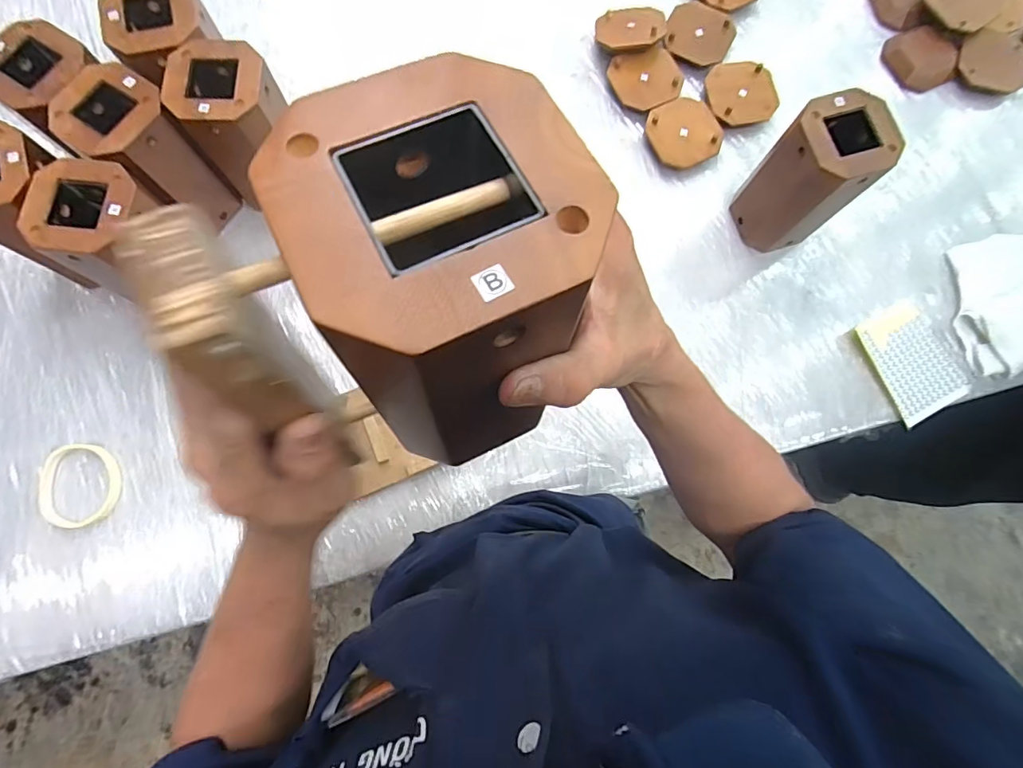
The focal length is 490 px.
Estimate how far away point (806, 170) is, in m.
0.546
